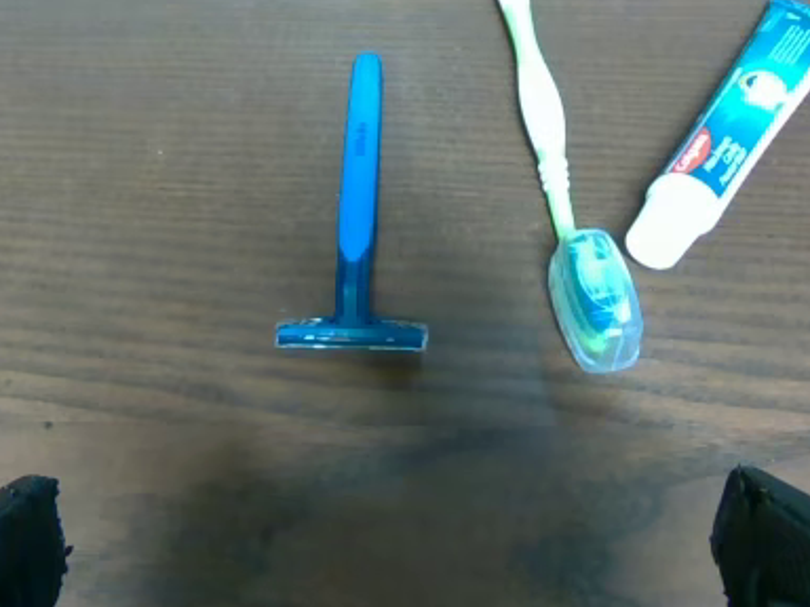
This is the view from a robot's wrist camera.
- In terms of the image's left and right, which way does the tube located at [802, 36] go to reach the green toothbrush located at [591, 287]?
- left
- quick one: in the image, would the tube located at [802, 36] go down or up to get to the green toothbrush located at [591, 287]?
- down
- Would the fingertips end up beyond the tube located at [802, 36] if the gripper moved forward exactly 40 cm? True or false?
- true
